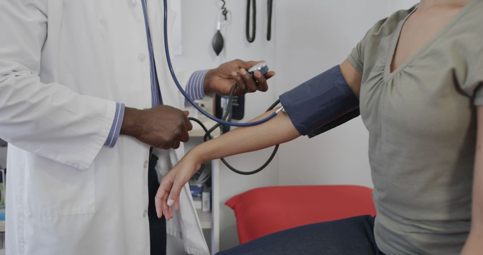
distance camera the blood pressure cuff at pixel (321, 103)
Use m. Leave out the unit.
1.028
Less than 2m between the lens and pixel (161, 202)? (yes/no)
Yes
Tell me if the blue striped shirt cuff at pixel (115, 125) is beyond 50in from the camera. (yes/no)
No
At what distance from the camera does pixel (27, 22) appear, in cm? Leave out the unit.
91.5
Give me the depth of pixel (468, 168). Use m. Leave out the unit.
0.777
